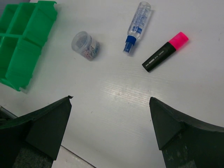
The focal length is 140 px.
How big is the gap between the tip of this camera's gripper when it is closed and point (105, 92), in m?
0.194

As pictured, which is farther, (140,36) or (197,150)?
(140,36)

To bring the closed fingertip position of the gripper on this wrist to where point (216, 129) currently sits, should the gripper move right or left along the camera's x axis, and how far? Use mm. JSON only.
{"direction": "right", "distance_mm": 55}

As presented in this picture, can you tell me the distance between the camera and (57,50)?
468 millimetres

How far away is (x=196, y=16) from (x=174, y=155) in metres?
0.308

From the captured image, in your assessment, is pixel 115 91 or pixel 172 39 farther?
pixel 115 91

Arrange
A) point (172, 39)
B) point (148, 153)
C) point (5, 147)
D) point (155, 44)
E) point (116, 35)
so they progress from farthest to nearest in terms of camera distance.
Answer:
point (116, 35) → point (155, 44) → point (172, 39) → point (148, 153) → point (5, 147)

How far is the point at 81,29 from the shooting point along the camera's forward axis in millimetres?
441

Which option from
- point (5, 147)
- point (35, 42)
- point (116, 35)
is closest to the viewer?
point (5, 147)

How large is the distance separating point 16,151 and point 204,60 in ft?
1.000

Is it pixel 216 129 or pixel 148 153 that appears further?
pixel 148 153

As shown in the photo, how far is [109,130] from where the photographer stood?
1.020 feet

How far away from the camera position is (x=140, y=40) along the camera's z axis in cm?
33.6

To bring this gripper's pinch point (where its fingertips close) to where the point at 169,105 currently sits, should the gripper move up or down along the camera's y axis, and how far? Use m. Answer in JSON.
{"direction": "down", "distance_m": 0.025}

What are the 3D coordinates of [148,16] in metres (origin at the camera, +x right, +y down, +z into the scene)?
(0.085, -0.167, 0.342)

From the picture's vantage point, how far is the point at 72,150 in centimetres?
33.9

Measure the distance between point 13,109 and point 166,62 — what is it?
21.12 inches

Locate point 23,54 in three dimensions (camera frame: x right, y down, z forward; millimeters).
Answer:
(-304, -94, 450)

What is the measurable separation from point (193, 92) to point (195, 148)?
22.1cm

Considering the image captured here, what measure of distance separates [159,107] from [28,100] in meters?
0.488

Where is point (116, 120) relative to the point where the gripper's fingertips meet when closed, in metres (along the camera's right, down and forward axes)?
(0.010, 0.066, 0.160)

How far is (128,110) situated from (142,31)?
0.638 feet

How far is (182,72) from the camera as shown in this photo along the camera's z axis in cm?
27.4

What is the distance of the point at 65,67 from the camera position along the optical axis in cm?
42.7

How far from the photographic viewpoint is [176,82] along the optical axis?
0.275m

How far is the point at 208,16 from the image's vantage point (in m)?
0.279

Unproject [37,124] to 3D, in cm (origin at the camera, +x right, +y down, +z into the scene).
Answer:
(-4.9, 2.6, 8.6)
